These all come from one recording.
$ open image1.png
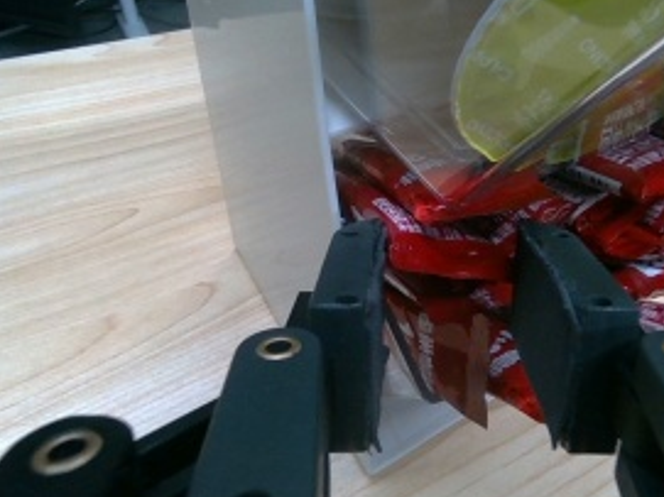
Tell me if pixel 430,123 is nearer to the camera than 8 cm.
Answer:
No.
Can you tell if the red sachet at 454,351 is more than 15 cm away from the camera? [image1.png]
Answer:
No.
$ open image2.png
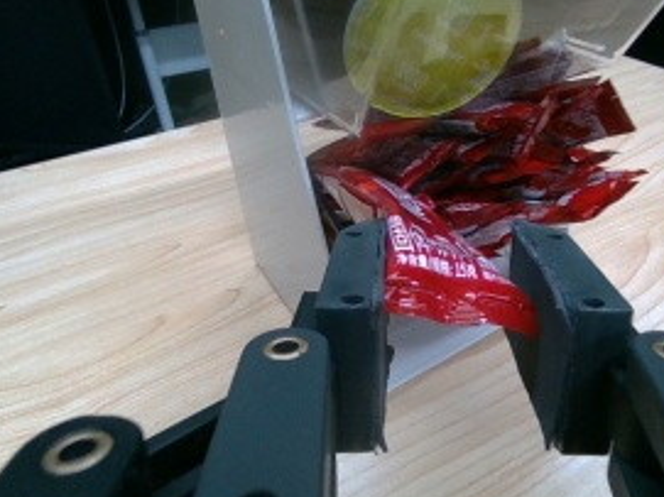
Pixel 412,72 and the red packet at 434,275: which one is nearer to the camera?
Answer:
red packet at 434,275
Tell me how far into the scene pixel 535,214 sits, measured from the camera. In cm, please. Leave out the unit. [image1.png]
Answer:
9.4
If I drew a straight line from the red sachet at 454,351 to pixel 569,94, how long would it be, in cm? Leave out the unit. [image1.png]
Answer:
4.9
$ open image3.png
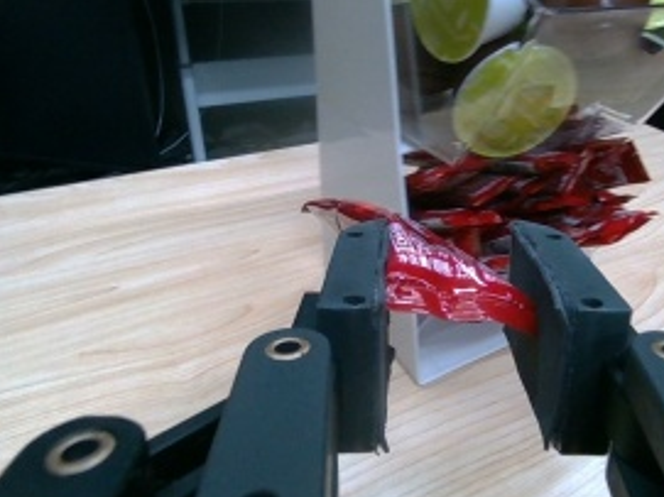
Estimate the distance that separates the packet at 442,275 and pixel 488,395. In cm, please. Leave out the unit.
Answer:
21.7
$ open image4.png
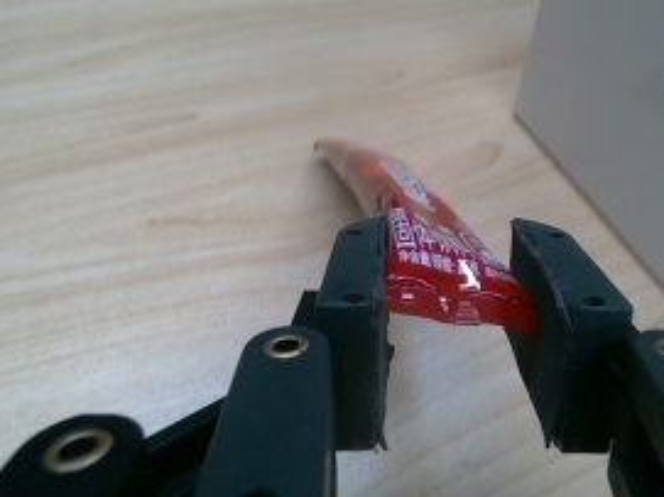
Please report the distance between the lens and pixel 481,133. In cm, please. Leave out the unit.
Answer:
22.3
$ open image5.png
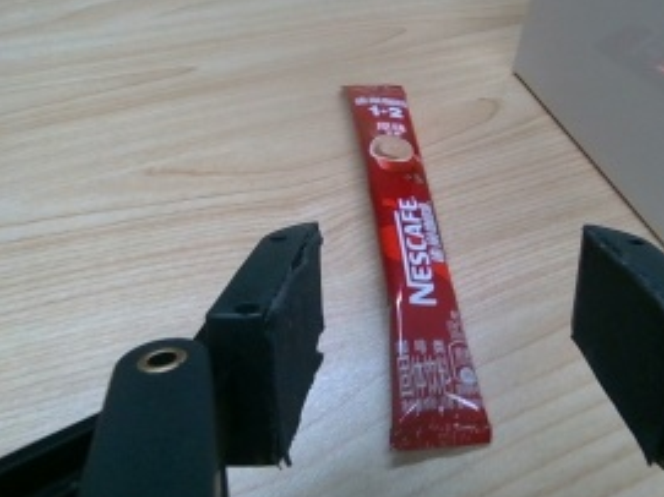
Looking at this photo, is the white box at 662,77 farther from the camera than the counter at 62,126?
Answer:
No.
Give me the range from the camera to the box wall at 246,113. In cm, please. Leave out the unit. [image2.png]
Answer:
23.0
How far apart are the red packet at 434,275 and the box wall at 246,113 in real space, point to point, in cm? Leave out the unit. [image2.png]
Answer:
16.3
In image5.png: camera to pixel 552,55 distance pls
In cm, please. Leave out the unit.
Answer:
19.7
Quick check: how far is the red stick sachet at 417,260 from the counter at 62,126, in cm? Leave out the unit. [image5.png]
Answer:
14.8
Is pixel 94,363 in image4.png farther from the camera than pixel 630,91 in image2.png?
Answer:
No.
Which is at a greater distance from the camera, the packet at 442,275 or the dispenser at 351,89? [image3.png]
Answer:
dispenser
